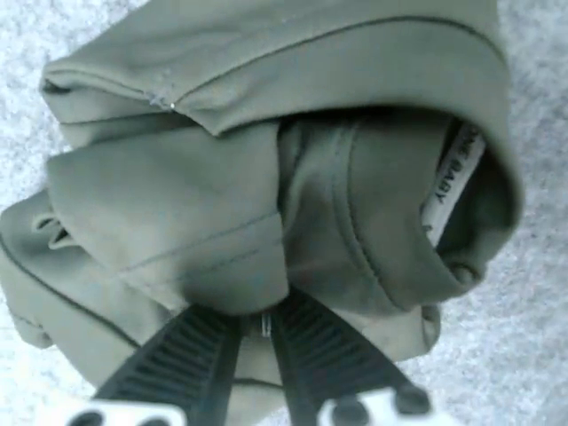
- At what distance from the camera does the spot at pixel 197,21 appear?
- About 10.6 cm.
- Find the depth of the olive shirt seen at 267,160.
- About 12.4 cm.
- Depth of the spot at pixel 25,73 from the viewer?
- About 13.9 cm.
